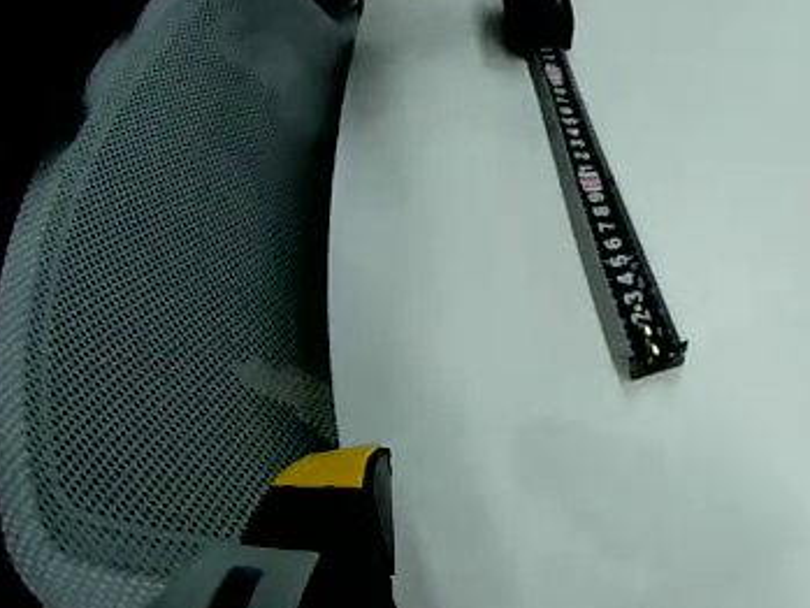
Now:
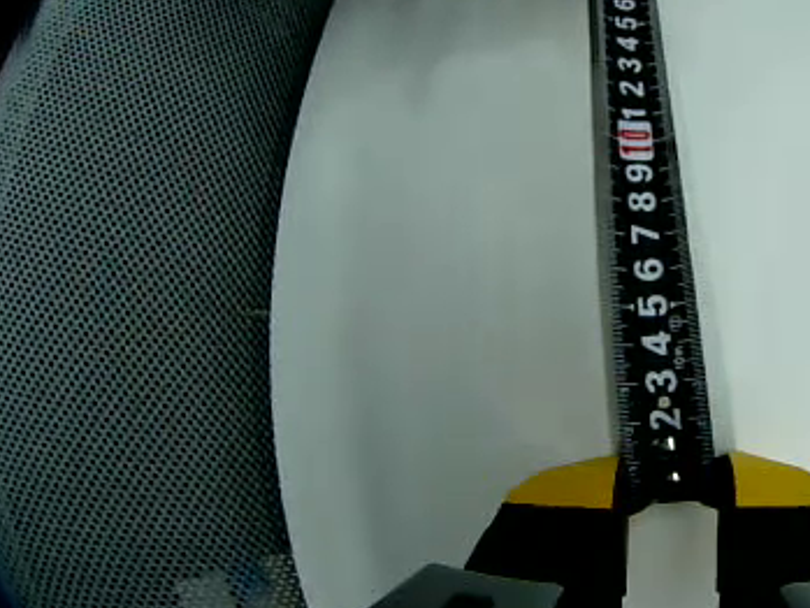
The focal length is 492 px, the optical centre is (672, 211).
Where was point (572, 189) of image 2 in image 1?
[545, 167]
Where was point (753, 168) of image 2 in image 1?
[645, 143]
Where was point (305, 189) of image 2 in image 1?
[354, 197]
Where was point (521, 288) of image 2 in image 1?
[524, 218]
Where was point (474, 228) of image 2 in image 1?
[489, 195]
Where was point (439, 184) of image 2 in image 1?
[461, 177]
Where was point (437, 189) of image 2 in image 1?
[460, 180]
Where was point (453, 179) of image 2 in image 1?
[470, 174]
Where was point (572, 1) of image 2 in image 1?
[524, 78]
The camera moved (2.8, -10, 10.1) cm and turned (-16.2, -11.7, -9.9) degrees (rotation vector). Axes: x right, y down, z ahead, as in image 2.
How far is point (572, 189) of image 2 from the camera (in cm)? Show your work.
Same point in image 1: (545, 167)
Lens distortion: small
Without the rotation = (545, 167) rotated by (16.2, 11.7, 9.9) degrees = (665, 9)
Shift in y = 9 − 189 = -180 px
Pixels from centre = 9 − 211 = -202 px
Depth = (focal length × move down − pixels from centre × move ahead) / shift = (492 × (-10) − (-202) × 10.1) / (-180) = (-4920 − (-2040.2)) / (-180) = -2879.8 / (-180) = 16.0 cm
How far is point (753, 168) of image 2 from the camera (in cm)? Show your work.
Same point in image 1: (645, 143)
Lens distortion: small
Without the rotation = (645, 143) rotated by (16.2, 11.7, 9.9) degrees = (775, -5)
Shift in y = -5 − 168 = -173 px
Pixels from centre = -5 − 211 = -216 px
Depth = (focal length × move down − pixels from centre × move ahead) / shift = (492 × (-10) − (-216) × 10.1) / (-173) = (-4920 − (-2181.6)) / (-173) = -2738.4 / (-173) = 15.8 cm
